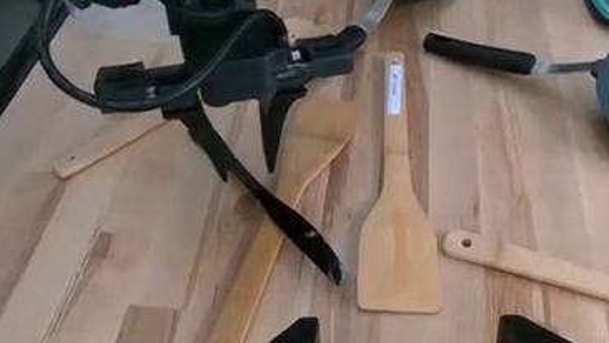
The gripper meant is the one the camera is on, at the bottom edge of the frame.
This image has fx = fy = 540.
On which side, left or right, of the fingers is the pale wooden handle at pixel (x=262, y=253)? Left.
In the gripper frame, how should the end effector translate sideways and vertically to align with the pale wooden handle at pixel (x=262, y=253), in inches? Left: 3.6 inches, down: 4.0 inches.
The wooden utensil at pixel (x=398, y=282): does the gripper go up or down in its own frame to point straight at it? Down.
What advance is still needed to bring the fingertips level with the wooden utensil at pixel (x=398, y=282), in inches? About 11.1 inches.
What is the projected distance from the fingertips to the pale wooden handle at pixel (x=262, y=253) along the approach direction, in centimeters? About 29.8 centimeters.
